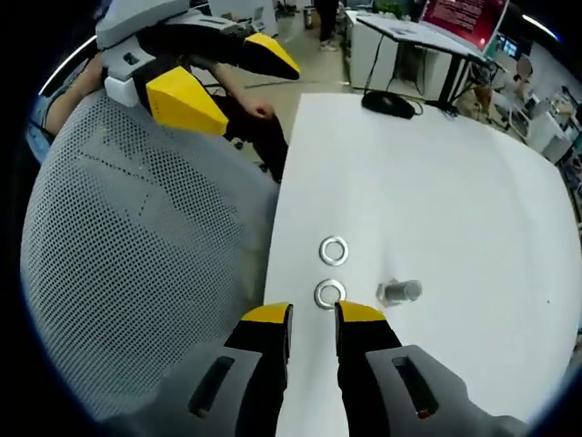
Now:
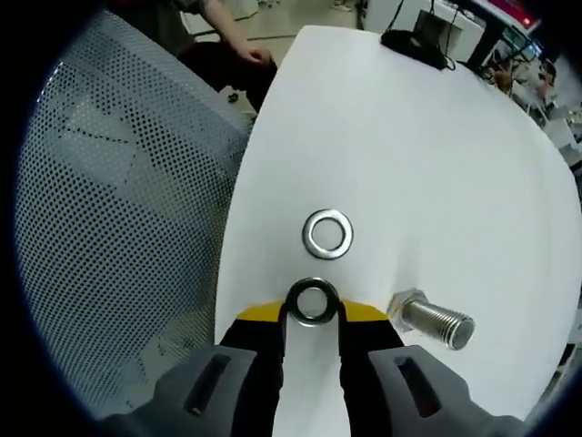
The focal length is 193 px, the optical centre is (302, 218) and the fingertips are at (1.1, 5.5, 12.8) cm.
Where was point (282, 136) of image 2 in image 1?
[299, 192]
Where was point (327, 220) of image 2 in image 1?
[333, 242]
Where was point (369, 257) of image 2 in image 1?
[361, 262]
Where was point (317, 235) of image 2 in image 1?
[328, 252]
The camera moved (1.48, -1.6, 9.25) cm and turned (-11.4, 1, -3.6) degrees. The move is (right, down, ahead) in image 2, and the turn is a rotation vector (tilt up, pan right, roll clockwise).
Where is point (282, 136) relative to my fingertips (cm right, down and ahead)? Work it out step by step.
Match in image 1: (299, 192)
Lens distortion: too large to triangulate
Depth ≈ 16.3 cm
Right of the camera ≈ -1.8 cm
Down from the camera ≈ -7.5 cm
From the fingertips = (right, down, depth) − fingertips = (-1.8, -7.5, 16.3) − (1.1, 5.5, 12.8) = (-2.9, -13.0, 3.5) cm
Is that point where the fingertips would close? no
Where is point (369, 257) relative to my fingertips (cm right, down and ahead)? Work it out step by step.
Match in image 1: (361, 262)
Lens distortion: too large to triangulate
Depth ≈ 13.5 cm
Right of the camera ≈ 5.0 cm
Down from the camera ≈ 2.8 cm
From the fingertips = (right, down, depth) − fingertips = (5.0, 2.8, 13.5) − (1.1, 5.5, 12.8) = (3.9, -2.7, 0.7) cm
Is that point where the fingertips would close? no
